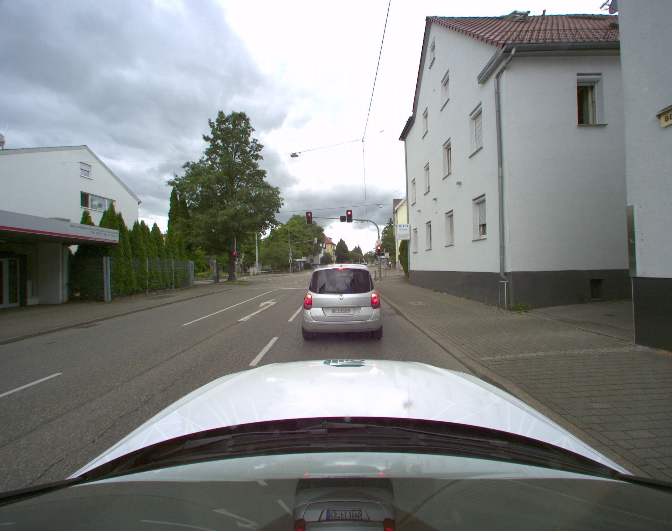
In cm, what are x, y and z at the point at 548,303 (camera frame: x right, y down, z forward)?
(575, 108, 695)

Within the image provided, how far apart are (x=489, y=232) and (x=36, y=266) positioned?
1955 centimetres

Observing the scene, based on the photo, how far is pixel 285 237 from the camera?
62974mm

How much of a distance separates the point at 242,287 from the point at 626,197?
67.6 ft

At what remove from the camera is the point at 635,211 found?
3.94 meters

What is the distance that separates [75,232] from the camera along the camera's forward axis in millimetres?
10191

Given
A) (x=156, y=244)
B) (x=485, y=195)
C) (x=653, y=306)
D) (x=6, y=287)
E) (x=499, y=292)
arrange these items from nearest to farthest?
(x=653, y=306), (x=499, y=292), (x=485, y=195), (x=6, y=287), (x=156, y=244)

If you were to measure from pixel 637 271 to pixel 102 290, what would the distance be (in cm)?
1877

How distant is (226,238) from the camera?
25.3 meters

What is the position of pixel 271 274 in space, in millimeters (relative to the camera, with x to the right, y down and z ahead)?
(-13121, 1927, 47867)

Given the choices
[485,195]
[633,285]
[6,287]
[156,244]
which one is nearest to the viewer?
[633,285]

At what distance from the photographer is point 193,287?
21.4 metres

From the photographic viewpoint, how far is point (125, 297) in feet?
42.9

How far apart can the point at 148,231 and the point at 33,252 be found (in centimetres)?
462

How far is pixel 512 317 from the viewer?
6123 mm

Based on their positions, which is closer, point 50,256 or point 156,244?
point 50,256

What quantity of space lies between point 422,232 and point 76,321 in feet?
47.9

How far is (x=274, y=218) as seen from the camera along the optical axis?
30.1 m

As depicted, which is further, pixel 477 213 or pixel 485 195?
pixel 477 213

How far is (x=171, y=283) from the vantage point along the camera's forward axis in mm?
16743

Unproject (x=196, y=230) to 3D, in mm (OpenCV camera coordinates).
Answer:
(-14148, -3242, 24719)

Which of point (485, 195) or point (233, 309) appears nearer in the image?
point (485, 195)

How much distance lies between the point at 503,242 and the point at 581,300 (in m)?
2.58
